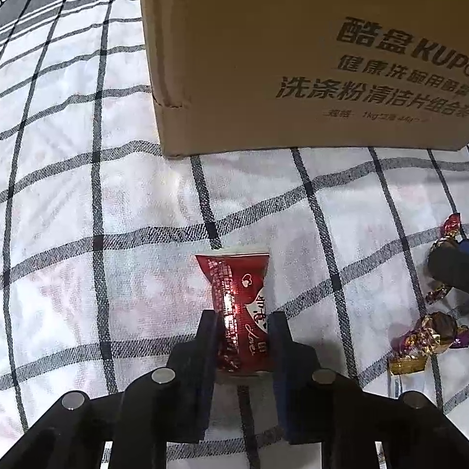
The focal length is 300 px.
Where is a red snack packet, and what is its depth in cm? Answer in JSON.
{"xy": [236, 277], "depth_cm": 12.2}
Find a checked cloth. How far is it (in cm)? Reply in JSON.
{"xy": [38, 236], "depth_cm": 13.3}
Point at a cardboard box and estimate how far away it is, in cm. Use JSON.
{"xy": [332, 27], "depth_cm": 8.2}
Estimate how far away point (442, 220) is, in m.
0.171
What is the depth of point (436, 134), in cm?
16.4
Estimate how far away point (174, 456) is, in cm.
11.2
